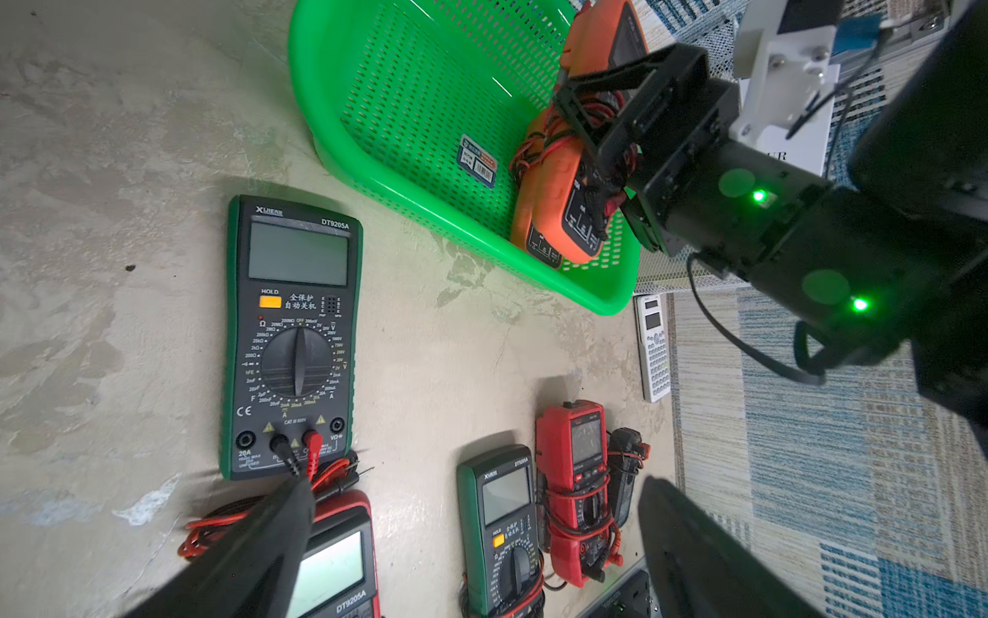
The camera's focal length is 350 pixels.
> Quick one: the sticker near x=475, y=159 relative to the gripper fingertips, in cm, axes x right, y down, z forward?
(-0.3, -19.0, 27.3)
